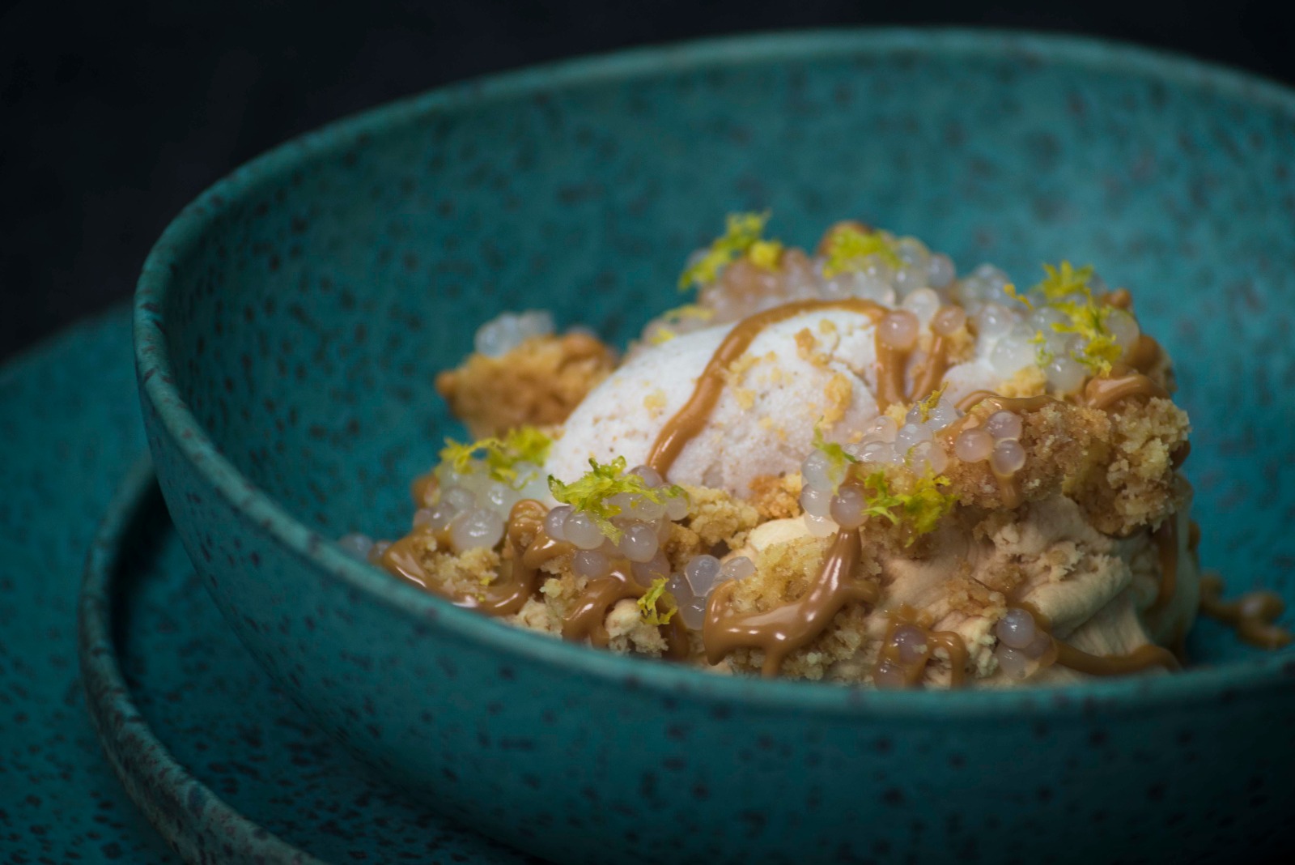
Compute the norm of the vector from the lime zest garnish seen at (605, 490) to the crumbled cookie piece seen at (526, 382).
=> approximately 5.7 cm
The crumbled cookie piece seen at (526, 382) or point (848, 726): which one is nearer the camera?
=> point (848, 726)
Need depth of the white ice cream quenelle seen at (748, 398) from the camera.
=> approximately 27.0 cm
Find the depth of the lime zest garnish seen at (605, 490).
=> approximately 25.2 cm
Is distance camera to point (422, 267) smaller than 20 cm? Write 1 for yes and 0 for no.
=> 0
